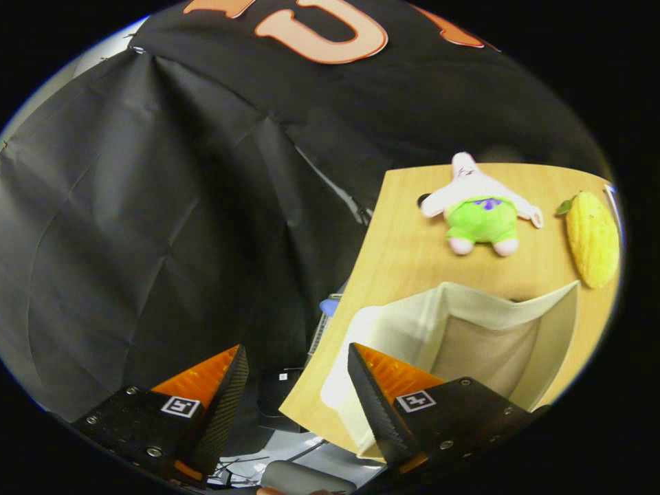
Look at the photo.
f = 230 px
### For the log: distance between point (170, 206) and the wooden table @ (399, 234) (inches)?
24.4 inches

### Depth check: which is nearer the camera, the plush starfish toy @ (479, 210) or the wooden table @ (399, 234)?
the plush starfish toy

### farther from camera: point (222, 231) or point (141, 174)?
point (222, 231)

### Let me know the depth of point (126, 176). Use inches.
16.2 inches

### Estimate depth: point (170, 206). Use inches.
20.6 inches

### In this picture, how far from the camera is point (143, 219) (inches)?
18.3 inches

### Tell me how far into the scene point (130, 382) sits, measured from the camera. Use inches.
13.9 inches

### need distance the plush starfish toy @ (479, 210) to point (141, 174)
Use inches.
31.8 inches

